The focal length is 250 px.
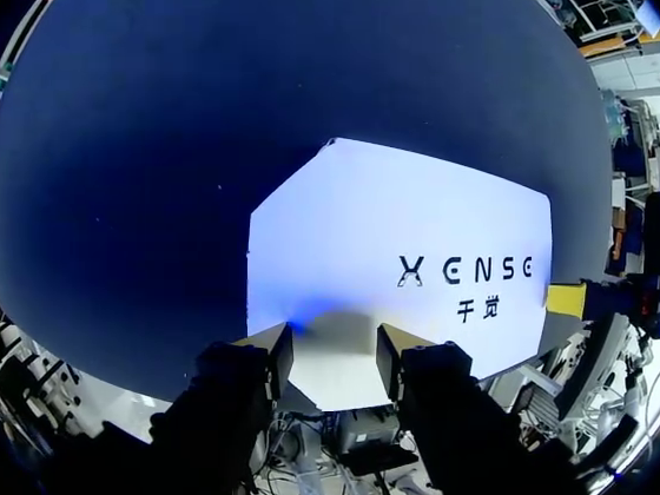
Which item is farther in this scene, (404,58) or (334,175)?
(404,58)

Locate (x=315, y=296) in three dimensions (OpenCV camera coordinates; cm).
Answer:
(-0.7, 2.3, 11.5)

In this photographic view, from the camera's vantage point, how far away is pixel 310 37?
131mm

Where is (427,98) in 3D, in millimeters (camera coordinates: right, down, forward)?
(74, -114, 156)

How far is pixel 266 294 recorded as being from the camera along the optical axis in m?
0.111

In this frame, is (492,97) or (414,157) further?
(492,97)

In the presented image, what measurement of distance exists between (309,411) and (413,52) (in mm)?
314

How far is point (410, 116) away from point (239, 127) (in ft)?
0.390

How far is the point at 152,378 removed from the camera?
5.91 inches

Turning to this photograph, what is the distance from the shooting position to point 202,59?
0.391 feet

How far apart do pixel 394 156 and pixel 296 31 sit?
123 millimetres

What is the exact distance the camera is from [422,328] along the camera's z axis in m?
0.128

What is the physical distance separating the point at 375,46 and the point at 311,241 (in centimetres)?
15.6

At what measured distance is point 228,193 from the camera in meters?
0.142

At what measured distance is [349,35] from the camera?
0.445 feet

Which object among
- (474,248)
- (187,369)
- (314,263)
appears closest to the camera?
(314,263)

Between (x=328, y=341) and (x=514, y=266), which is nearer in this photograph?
(x=328, y=341)

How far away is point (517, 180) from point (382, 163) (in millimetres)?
172

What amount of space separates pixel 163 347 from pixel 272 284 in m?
0.123

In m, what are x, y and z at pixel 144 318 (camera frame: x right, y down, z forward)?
(-0.138, 0.055, 0.142)

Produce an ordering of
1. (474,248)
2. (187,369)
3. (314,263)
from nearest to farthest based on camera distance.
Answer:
1. (314,263)
2. (474,248)
3. (187,369)

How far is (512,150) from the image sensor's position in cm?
18.0

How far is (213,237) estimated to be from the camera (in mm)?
145
